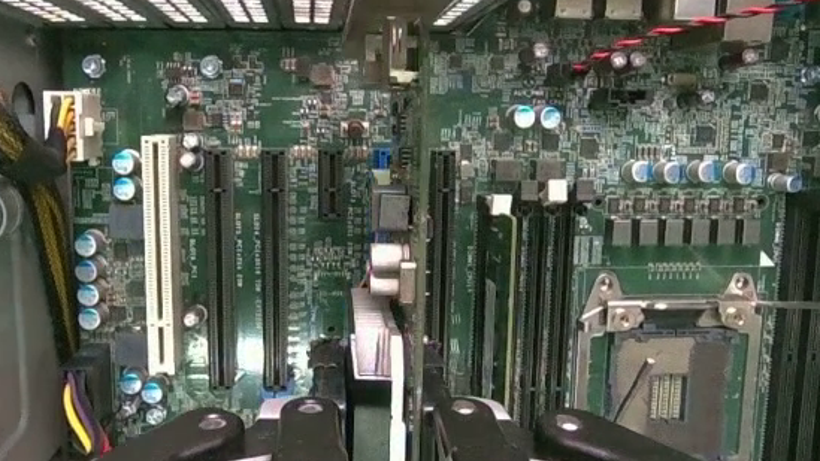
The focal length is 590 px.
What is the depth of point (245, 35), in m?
0.213
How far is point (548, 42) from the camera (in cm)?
21.8
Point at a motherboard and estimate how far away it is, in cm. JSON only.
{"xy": [596, 209], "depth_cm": 22.7}
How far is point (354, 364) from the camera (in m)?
0.128
